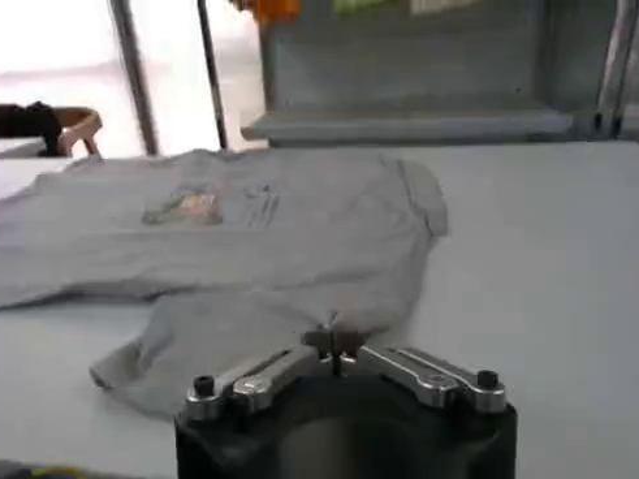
> How far away from the viewer does the surface at (478, 100) sit, in feet? Number only.
4.3
> Determine whether the surface at (99, 47) or the surface at (284, 116) is closer to the camera.
surface at (284, 116)
> Find the shirt. Give the pixel, then the depth in feet.
(263, 233), 1.3 feet
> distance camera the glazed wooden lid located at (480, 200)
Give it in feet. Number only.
can't see any glazed wooden lid
